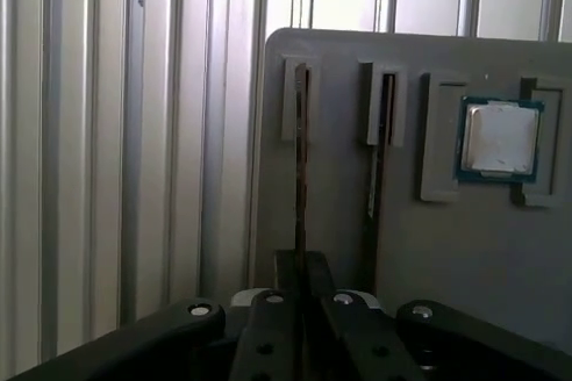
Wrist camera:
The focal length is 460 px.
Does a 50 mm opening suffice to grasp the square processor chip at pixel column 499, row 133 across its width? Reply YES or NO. YES
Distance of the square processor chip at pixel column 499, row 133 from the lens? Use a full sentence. The distance from the camera to the square processor chip at pixel column 499, row 133 is 200 mm.
